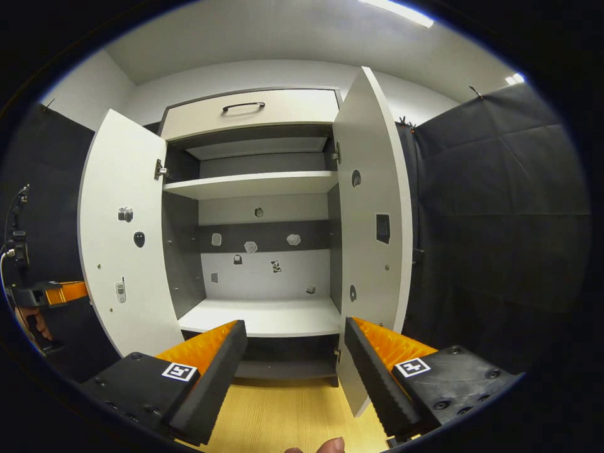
- From where the camera stands, is the spot at pixel (x=452, y=226) or the spot at pixel (x=178, y=187) closer?
= spot at pixel (x=178, y=187)
- From where this photo was taken, how far away is the spot at pixel (x=365, y=200) in inches? Just the number.
= 12
- Where along the depth axis is the spot at pixel (x=125, y=289), counting from the camera in inches? Just the number.
= 10
- Which has the larger depth value, the spot at pixel (x=379, y=146) or the spot at pixel (x=313, y=324)?
= spot at pixel (x=313, y=324)
- Compute the depth of the spot at pixel (x=145, y=199) in camera coordinates. (Unit: inches) Just the number.
= 14
- Tell me the distance between the spot at pixel (x=365, y=200) and the spot at pixel (x=452, y=226). (Unit: inches) Just the number.
= 31
